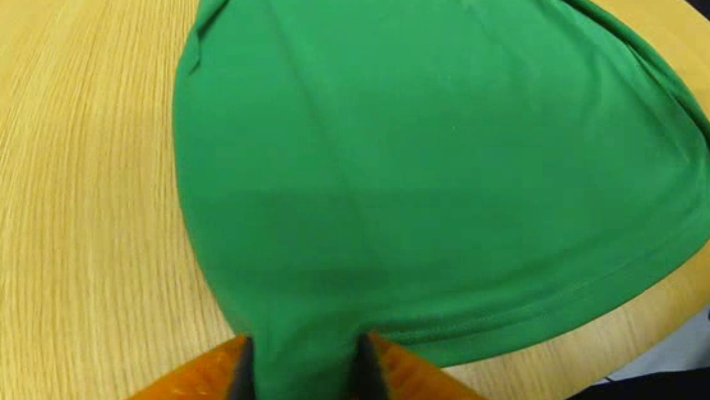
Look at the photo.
Depth of the surface at [662, 230] from the viewer, in meters? Number only. 0.170
For the surface at [199, 105] and the surface at [446, 30], whose distance to the camera is larger? surface at [446, 30]
Find the round wooden table. Give the pixel, then the depth in meters. Don't guess: give not visible if it isn't shown. [10, 165], 0.154 m
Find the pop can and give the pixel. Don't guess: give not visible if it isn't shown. not visible
